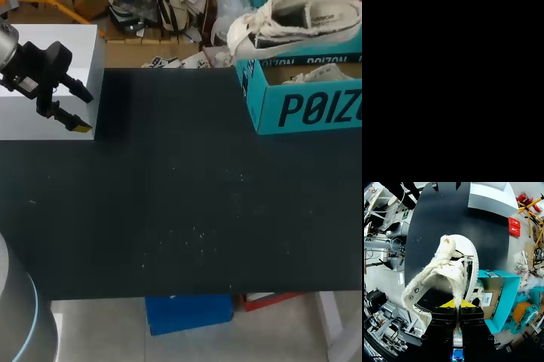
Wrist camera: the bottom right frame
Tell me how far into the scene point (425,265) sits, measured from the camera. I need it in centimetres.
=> 46.8 cm
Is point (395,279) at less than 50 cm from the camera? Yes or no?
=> no
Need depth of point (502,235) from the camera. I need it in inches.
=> 15.5 in
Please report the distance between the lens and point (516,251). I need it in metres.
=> 1.070 m
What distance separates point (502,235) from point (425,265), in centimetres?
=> 52.6 cm
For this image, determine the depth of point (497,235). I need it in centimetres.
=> 39.7 cm
